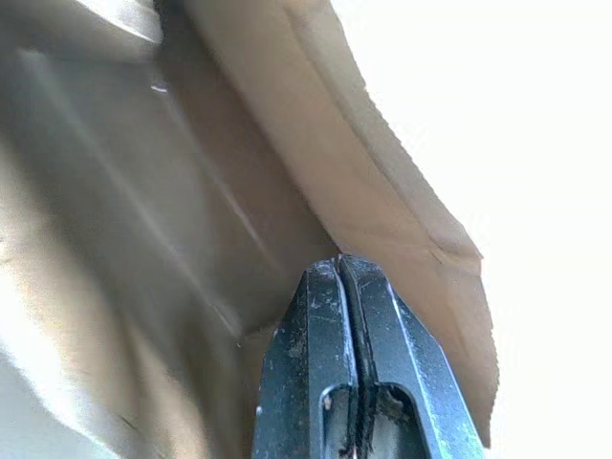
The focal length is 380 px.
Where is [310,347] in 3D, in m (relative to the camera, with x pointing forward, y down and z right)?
(0.066, 0.021, 0.001)

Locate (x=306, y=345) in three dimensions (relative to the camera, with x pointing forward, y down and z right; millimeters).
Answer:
(67, 21, 1)

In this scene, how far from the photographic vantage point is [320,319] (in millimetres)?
72

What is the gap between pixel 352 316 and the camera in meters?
0.072

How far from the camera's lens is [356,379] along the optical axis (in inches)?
2.44

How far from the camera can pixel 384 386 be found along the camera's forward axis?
60 mm

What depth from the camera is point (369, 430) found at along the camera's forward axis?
0.218 ft

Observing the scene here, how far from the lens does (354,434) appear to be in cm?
6.4

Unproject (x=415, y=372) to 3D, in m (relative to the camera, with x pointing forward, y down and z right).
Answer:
(0.063, 0.024, 0.019)

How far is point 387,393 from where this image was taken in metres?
0.061

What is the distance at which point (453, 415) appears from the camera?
5.8 cm

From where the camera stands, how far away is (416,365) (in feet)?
0.211
